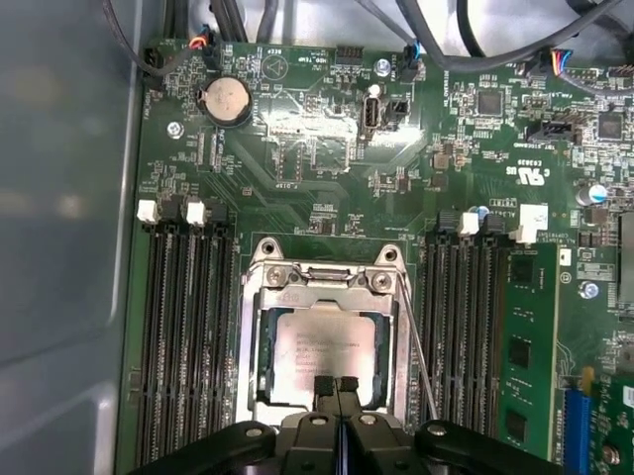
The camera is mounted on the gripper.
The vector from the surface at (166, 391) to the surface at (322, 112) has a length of 14.5 cm.
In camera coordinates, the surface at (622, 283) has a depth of 17.9 cm.
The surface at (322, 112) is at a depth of 18.3 cm.
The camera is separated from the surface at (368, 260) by 18.0 cm.
